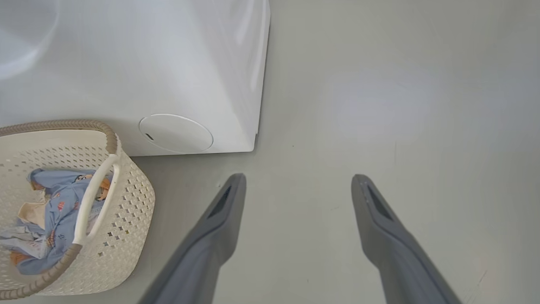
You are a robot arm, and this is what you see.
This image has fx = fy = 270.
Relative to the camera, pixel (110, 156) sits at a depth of 0.323 m.
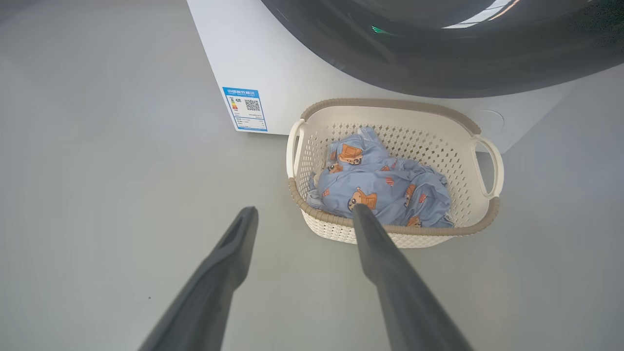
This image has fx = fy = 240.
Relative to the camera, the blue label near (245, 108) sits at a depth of 0.456 m.
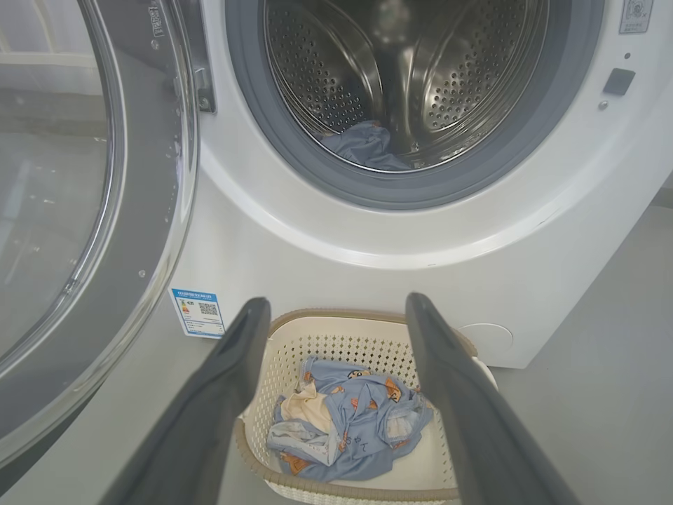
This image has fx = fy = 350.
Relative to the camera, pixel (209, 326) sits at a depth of 0.542 m.
